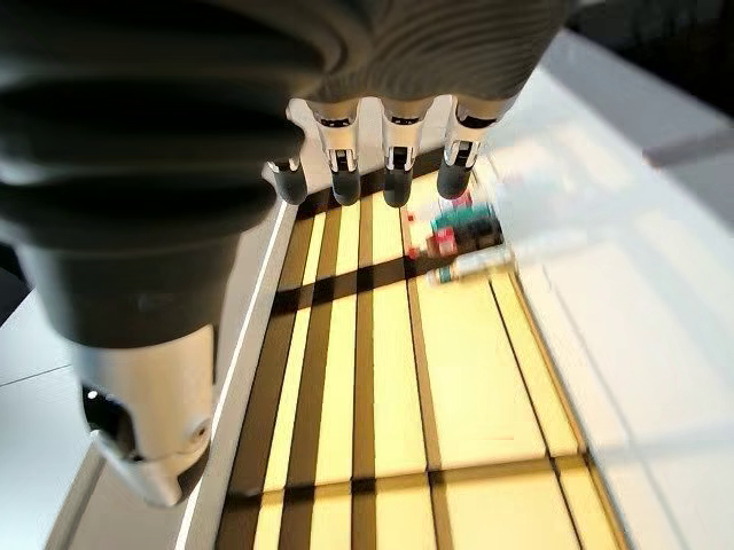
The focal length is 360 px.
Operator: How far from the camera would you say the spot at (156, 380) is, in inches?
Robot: ~2.8 inches
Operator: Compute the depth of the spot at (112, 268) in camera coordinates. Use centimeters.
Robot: ~6.0 centimeters
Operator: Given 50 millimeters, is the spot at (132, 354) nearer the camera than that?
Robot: no
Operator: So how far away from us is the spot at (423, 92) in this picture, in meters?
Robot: ~0.083 meters
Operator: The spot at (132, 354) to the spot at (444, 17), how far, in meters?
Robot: ~0.084 meters
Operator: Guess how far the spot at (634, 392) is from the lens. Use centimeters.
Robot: ~27.6 centimeters
